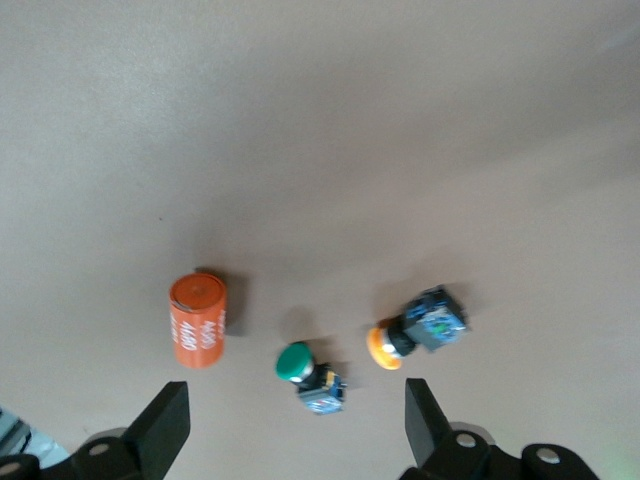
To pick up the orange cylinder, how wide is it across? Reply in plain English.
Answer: A gripper closing on the orange cylinder needs an opening of about 1.7 inches.
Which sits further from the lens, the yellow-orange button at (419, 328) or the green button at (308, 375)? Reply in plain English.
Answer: Between the green button at (308, 375) and the yellow-orange button at (419, 328), the object deeper in the scene is the green button.
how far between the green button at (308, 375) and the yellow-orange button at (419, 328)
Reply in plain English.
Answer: The straight-line distance between the green button at (308, 375) and the yellow-orange button at (419, 328) is 4.8 inches.
